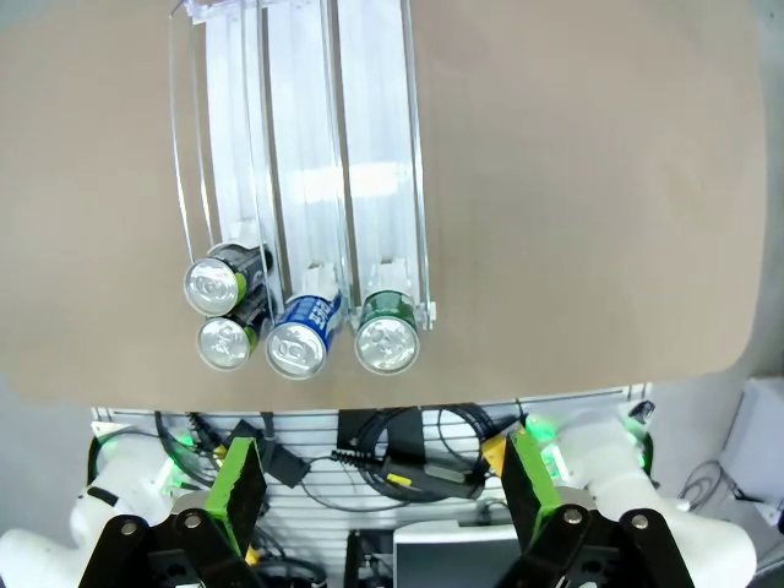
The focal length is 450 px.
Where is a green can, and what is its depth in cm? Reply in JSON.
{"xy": [387, 337], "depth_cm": 35.4}
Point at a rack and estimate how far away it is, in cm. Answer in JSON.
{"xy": [292, 92], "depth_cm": 41.8}
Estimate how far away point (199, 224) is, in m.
0.469
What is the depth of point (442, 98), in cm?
42.3
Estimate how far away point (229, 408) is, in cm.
54.5
